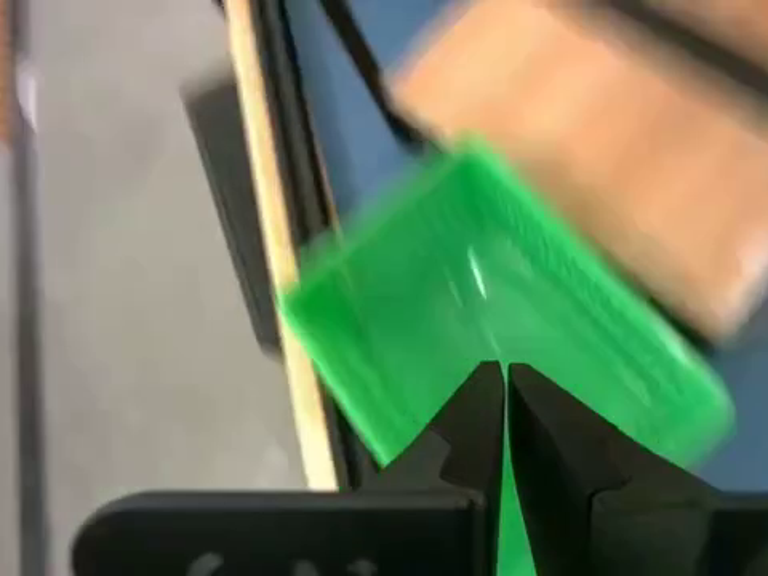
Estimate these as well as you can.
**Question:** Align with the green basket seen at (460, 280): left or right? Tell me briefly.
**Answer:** Easy: left.

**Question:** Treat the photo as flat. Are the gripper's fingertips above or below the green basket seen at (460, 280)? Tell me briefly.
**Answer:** The gripper's fingertips appear below the green basket seen at (460, 280) in the photo.

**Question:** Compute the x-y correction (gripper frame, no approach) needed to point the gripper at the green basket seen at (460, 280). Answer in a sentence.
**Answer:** The gripper should go 1.0 centimeters to the left and 2.8 centimeters down.

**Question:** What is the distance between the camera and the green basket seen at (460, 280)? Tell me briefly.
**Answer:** Close to 26.1 centimeters.

